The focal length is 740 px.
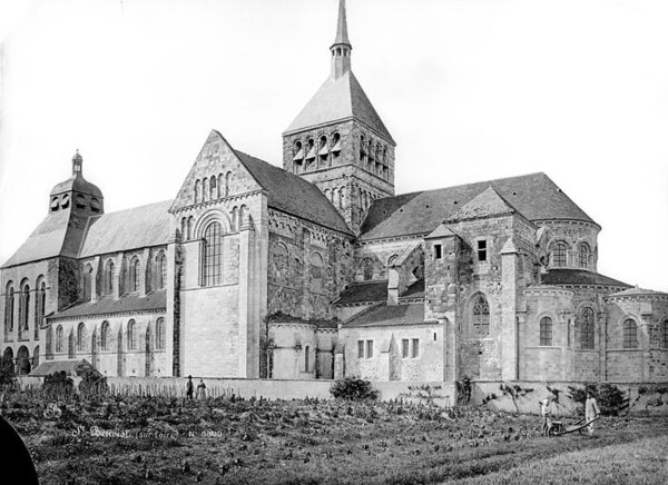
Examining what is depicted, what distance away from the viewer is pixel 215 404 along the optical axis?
28297 mm

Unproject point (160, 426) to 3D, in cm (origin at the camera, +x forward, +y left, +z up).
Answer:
(2153, 503, -536)

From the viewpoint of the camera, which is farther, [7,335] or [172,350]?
[7,335]

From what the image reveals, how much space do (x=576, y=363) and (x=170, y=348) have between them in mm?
24934

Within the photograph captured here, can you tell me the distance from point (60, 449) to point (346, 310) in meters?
33.3

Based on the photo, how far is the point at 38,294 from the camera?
66438 millimetres

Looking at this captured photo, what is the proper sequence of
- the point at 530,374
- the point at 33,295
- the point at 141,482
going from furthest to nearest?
the point at 33,295, the point at 530,374, the point at 141,482

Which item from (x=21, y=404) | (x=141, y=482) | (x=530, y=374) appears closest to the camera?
(x=141, y=482)

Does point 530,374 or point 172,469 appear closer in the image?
point 172,469

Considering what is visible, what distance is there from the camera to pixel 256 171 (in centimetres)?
4778

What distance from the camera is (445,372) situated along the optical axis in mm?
40844

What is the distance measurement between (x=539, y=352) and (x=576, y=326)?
10.5ft

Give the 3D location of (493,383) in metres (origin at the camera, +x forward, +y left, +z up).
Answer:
(35.50, -7.66, -6.75)

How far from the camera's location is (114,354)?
58.0 metres

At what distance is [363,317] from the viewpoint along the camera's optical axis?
44.7 meters

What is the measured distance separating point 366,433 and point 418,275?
83.5 feet

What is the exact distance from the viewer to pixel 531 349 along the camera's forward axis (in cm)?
4044

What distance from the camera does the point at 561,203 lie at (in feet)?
157

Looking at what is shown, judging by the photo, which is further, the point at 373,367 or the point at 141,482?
the point at 373,367

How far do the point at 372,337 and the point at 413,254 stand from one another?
7981 millimetres

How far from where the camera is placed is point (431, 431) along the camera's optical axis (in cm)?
2583

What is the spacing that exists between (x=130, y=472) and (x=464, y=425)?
1517 cm

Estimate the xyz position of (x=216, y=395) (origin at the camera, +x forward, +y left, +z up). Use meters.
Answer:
(38.84, 6.16, -8.03)
